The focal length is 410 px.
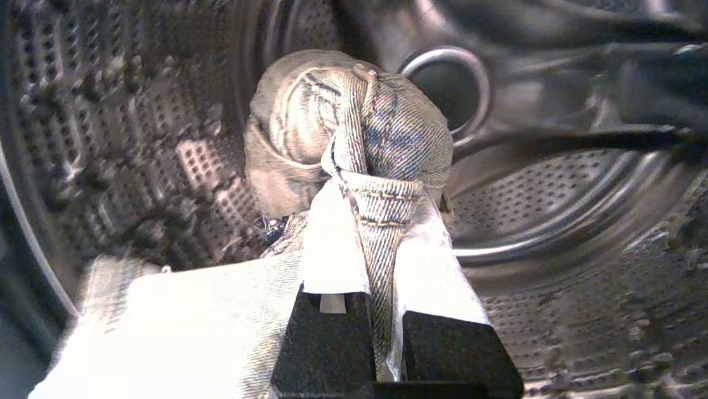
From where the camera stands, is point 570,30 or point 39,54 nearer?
point 39,54

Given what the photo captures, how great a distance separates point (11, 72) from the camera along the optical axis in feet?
0.721

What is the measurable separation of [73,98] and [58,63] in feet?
0.085

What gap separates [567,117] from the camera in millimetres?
477

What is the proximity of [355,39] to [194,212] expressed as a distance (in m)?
0.295

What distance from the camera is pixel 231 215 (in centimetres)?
44.8

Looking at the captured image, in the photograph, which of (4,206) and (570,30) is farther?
(570,30)

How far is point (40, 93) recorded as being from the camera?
0.246m

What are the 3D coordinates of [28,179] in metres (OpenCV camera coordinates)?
(-0.204, -0.013, 0.245)

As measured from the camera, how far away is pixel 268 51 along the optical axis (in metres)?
0.514

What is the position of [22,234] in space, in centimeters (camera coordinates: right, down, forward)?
(-20.9, 2.2, 24.6)

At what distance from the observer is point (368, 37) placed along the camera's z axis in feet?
1.704

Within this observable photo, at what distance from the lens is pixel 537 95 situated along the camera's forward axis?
0.485 metres

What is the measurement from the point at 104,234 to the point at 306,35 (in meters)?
0.338

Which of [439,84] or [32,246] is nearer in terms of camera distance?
[32,246]

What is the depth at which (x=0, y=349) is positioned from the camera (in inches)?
9.06

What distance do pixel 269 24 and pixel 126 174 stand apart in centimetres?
27.8

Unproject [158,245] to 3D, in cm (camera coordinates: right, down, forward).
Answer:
(-17.6, 4.1, 35.9)

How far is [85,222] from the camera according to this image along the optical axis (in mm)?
298
